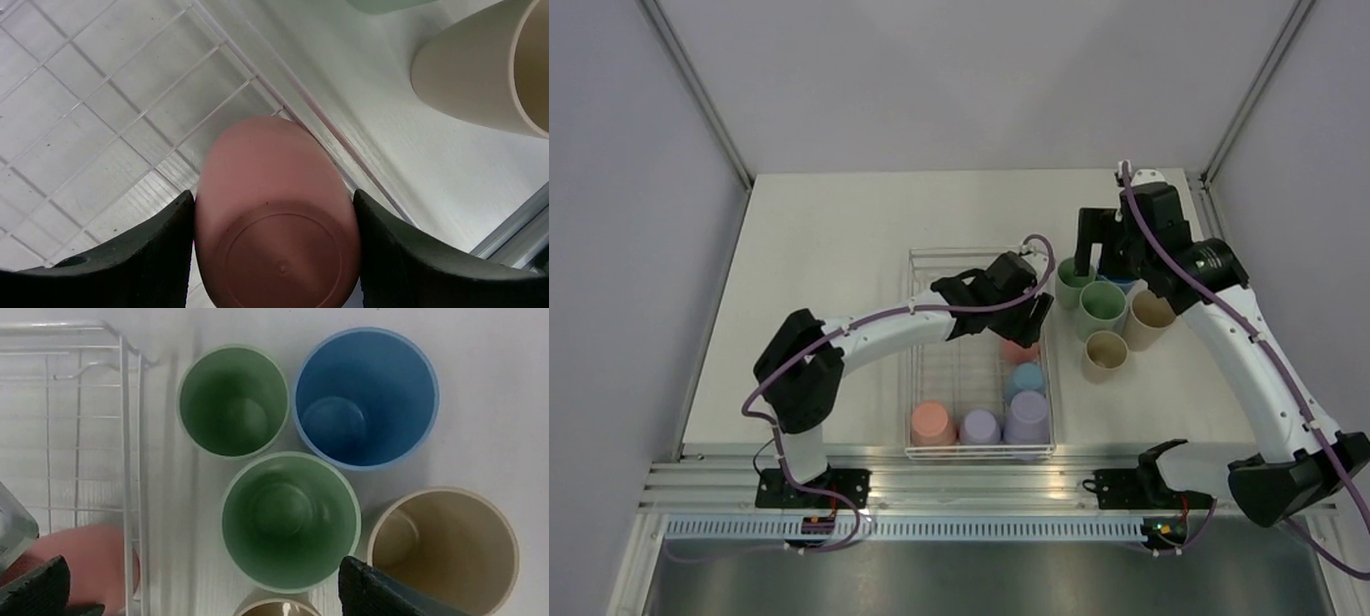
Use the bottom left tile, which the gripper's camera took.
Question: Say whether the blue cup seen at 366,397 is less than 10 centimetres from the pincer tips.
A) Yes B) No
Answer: B

